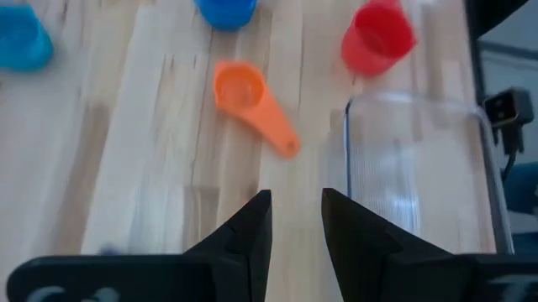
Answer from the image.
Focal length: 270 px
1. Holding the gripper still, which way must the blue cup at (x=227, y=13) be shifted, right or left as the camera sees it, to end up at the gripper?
right
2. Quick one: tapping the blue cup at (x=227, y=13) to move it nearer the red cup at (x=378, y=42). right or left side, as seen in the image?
left
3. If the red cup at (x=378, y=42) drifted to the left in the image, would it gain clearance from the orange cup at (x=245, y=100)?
no
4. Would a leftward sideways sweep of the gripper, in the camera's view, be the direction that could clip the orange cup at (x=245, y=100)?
yes
